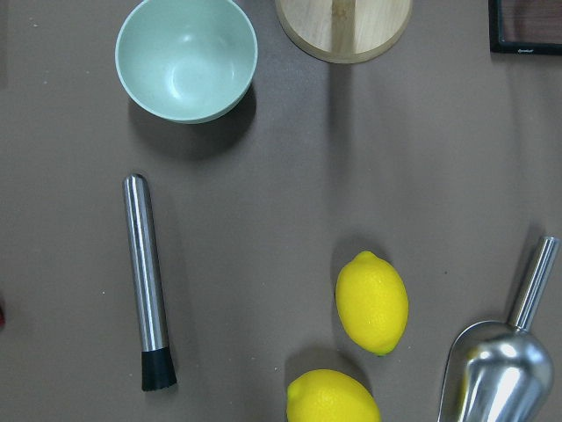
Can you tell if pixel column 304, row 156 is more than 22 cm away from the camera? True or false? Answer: True
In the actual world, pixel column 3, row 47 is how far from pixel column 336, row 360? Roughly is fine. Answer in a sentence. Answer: My estimate is 49 cm.
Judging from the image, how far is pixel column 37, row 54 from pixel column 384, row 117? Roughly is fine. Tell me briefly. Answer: Close to 38 cm.
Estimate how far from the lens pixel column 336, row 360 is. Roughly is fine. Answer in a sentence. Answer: The depth is 40 cm.
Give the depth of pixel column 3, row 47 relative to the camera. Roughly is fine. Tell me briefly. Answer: Depth: 44 cm.
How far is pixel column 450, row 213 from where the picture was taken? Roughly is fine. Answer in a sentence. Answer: It's about 42 cm away.
